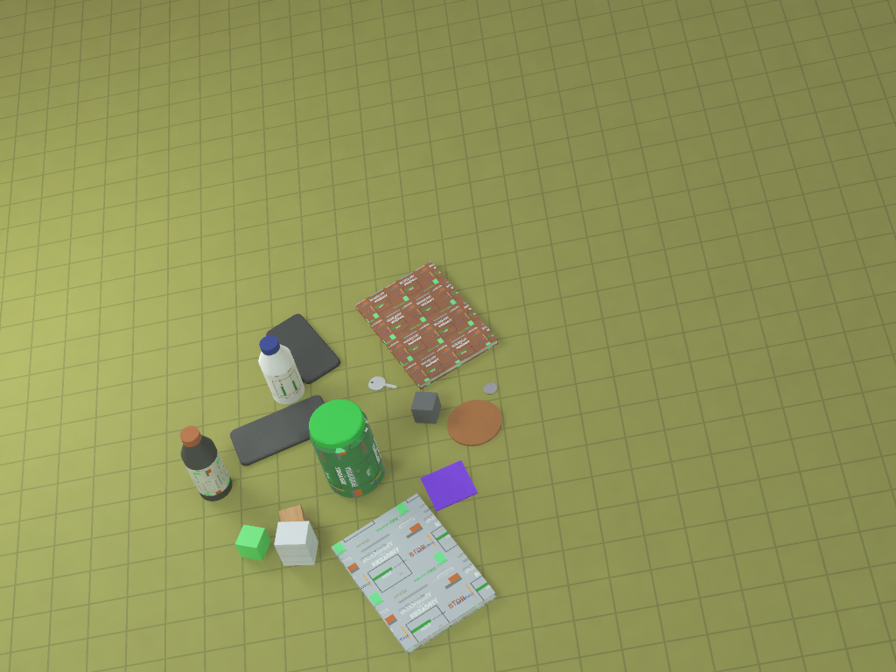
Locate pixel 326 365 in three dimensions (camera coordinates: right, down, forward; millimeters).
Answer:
(-195, 47, 3054)

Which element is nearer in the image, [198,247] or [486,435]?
[486,435]

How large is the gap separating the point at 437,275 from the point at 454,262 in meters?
0.043

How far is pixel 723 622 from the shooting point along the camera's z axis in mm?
2631

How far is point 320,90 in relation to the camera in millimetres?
3488

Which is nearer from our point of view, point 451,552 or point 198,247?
point 451,552

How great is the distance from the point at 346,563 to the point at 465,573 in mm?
182

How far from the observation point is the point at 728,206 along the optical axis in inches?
122.72

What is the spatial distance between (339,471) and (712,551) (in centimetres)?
56.1

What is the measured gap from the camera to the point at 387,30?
355.9 cm

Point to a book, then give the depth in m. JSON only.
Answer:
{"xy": [426, 325], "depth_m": 3.065}

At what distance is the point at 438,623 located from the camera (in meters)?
2.703

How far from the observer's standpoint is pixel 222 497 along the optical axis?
2932 millimetres

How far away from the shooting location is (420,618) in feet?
8.906

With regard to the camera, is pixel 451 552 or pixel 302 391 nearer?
pixel 451 552

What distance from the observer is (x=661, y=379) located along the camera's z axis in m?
2.918

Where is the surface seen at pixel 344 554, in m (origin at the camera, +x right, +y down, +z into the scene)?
(-0.153, 0.323, 2.810)

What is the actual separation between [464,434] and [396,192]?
0.552 metres
